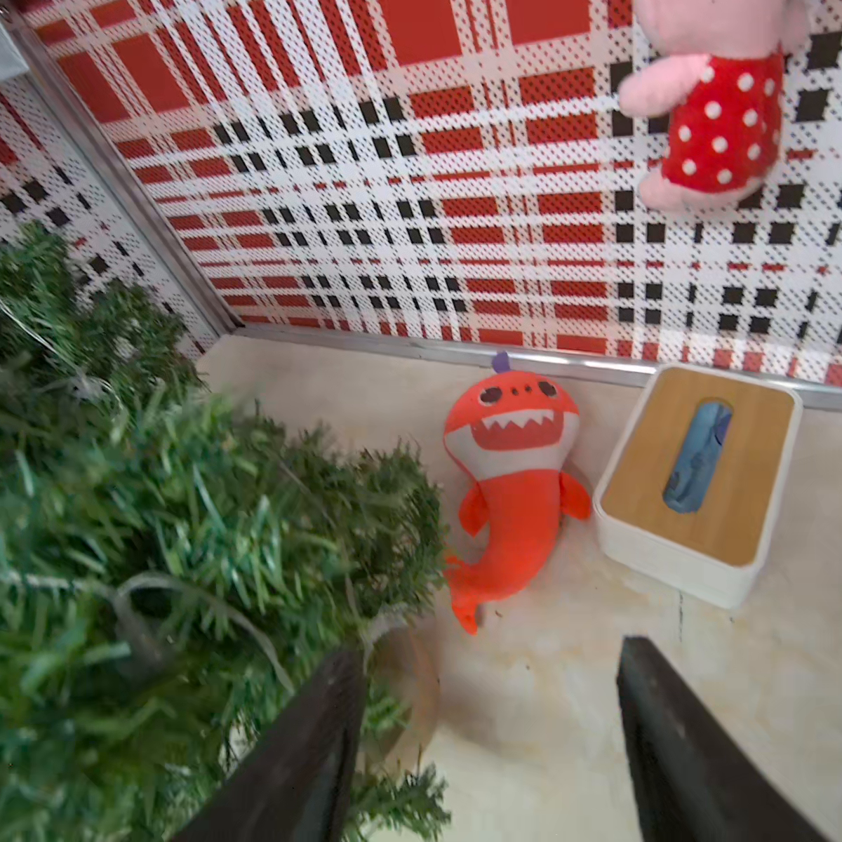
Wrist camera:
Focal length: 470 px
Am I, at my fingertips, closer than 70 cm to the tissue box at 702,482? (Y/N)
Y
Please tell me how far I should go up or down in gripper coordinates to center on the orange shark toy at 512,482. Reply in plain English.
The up/down move of the end effector in its own frame that lines it up with the orange shark toy at 512,482 is 13.9 cm down.
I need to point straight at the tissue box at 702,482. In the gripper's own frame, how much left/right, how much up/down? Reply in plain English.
In the gripper's frame, pointing the fingers straight at the tissue box at 702,482 calls for a shift of 17.2 cm right and 12.6 cm down.
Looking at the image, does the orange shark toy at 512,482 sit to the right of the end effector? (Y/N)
Y
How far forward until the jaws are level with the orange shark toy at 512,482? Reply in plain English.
The approach depth from the fingertips to the orange shark toy at 512,482 is about 27.2 cm.
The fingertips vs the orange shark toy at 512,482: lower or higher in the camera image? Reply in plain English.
In the camera image, the fingertips appear lower than the orange shark toy at 512,482.
